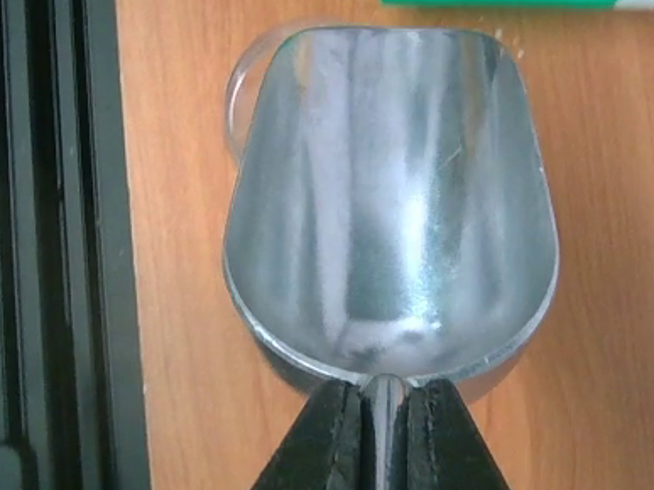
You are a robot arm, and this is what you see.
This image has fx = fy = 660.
Prompt: Report the depth value at the spot at pixel <95, 375>. Answer in centimeters. Roughly is fine. Digits only.
Response: 33

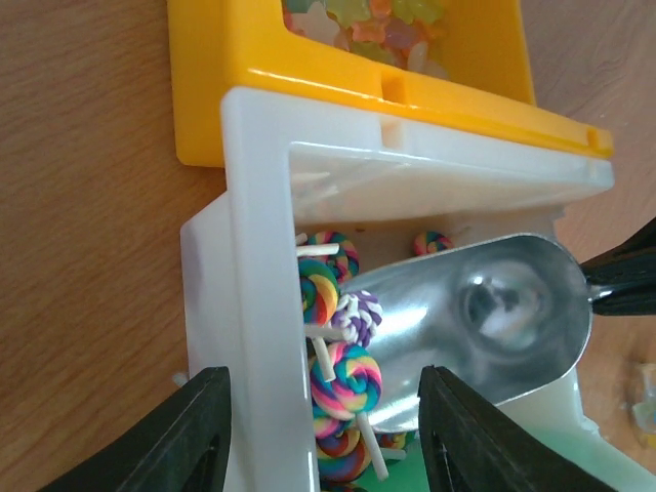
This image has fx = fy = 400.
Prompt: Report the depth value at the spot at pixel <282, 47>. Answer in centimeters. Roughly is fine. Digits only.
Response: 8

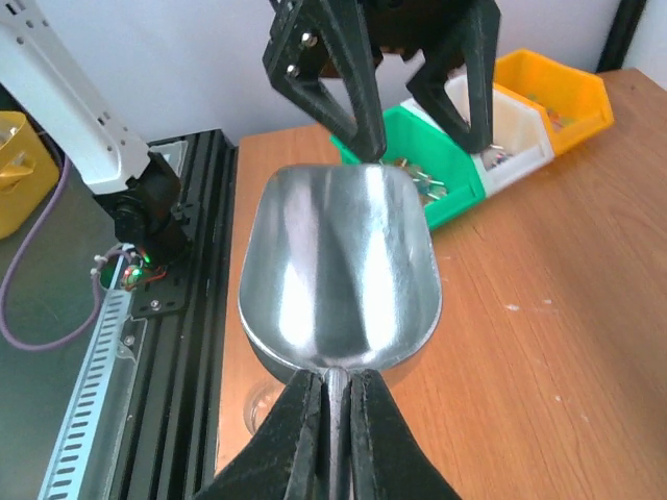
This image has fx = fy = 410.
Prompt: Report the depth value at the spot at pixel <118, 440>. Answer in centimeters. Roughly is fine. Digits only.
Response: 41

